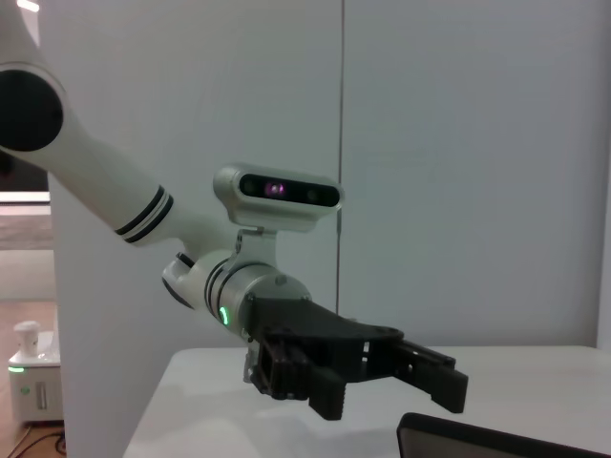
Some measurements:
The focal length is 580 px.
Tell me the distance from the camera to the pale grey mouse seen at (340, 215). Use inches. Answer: pale grey mouse not found
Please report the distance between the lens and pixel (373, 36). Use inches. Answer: 29.5 inches
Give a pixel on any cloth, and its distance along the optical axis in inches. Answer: cloth not visible
